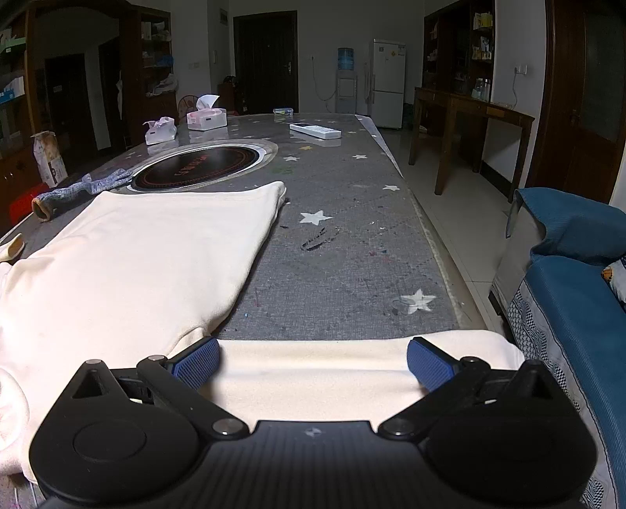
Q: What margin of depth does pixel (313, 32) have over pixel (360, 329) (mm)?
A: 3268 millimeters.
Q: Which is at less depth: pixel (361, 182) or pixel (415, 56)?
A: Pixel (361, 182).
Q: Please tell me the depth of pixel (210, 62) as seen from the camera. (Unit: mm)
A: 3126 millimeters.
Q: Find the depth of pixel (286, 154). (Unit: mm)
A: 466 millimeters.
